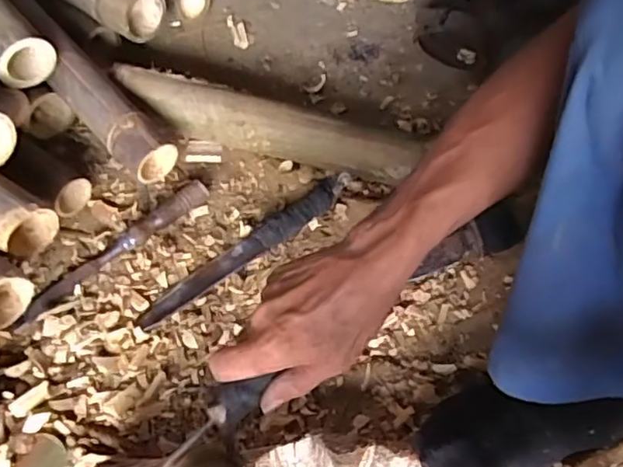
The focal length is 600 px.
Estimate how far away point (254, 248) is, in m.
0.638
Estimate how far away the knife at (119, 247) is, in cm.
64.6
